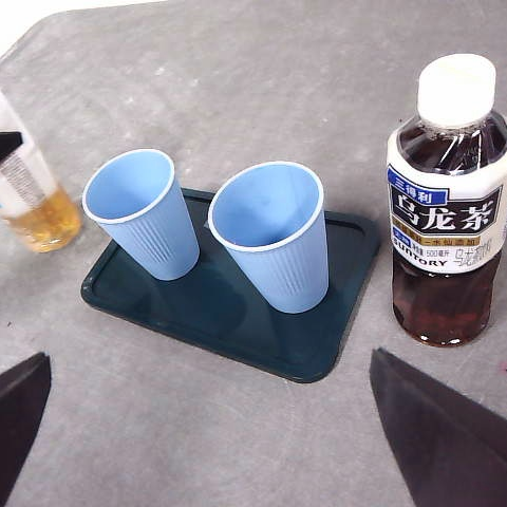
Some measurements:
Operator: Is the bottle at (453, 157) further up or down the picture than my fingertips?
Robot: In the picture, the bottle at (453, 157) appears further up.
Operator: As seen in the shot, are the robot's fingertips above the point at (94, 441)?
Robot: Yes.
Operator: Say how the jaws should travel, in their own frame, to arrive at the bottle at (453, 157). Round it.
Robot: The fingertips will meet the bottle at (453, 157) after a gripper-frame move of 11 cm to the right, 3 cm up and 12 cm forward.
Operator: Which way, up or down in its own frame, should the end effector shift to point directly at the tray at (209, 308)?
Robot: In the gripper's own frame, the vertical direction toward the tray at (209, 308) is down.
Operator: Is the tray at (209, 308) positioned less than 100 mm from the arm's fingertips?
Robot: no
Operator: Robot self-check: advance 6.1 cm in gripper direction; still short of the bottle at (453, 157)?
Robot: yes
